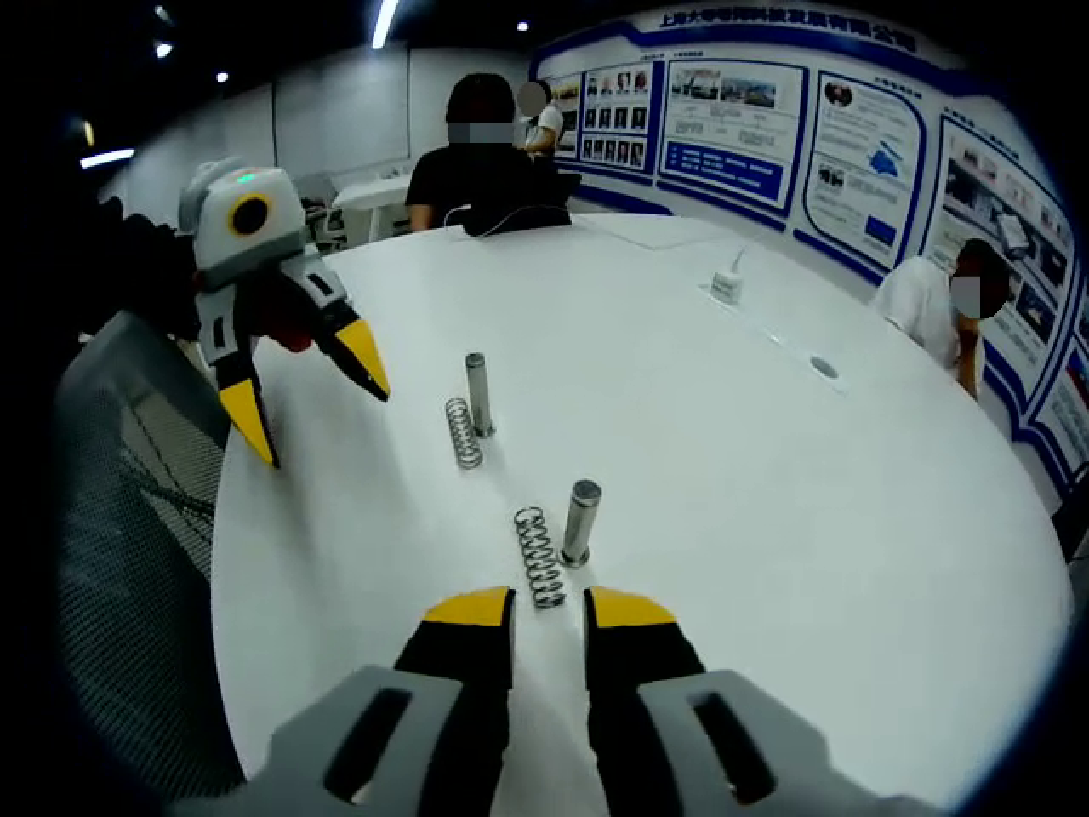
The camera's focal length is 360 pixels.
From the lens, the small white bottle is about 40.8 centimetres away.
